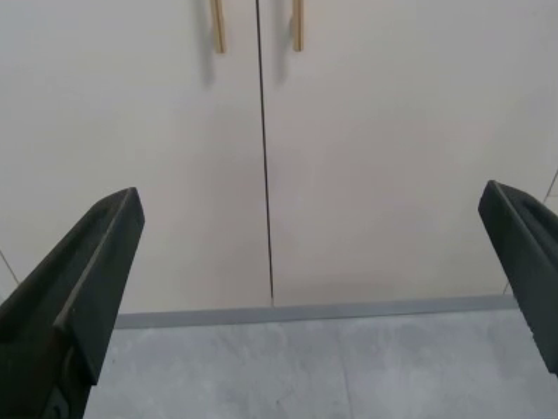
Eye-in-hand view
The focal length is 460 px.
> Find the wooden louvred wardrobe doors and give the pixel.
I can't spot any wooden louvred wardrobe doors.
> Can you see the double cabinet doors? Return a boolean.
True
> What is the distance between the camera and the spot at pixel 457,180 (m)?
Close to 0.651 m.
